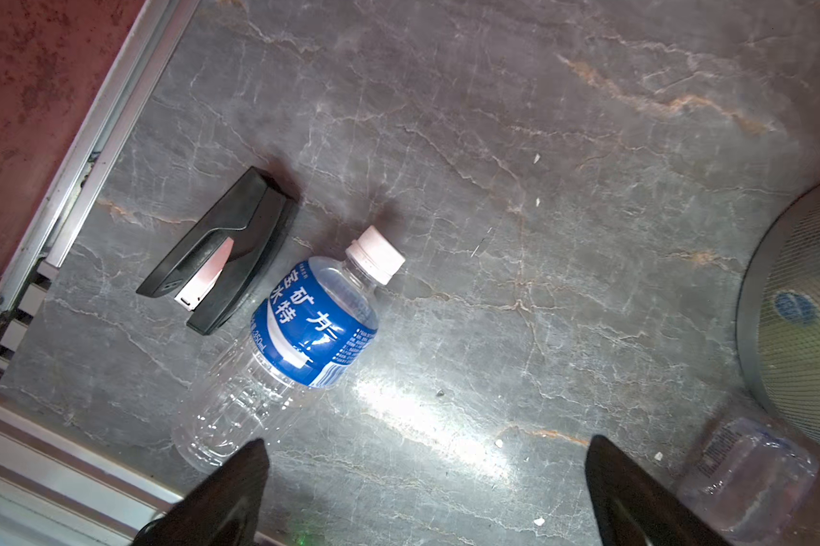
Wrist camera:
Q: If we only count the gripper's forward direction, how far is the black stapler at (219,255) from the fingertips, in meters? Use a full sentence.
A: Measured along the approach axis, the fingertips are short of the black stapler at (219,255) by 0.119 m.
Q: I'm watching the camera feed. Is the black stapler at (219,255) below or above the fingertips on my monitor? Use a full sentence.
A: In the image, the black stapler at (219,255) is above the fingertips.
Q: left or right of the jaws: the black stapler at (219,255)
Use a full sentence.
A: From the hand's current position, the black stapler at (219,255) is to the left.
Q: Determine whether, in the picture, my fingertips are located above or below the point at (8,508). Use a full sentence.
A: In the picture, the fingertips are above the point at (8,508).
